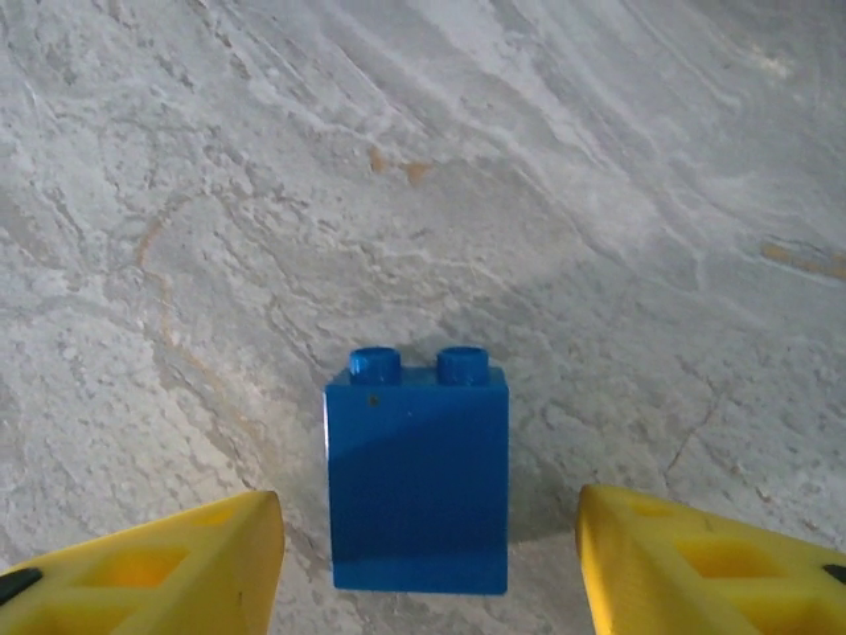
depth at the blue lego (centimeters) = 9
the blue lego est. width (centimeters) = 3
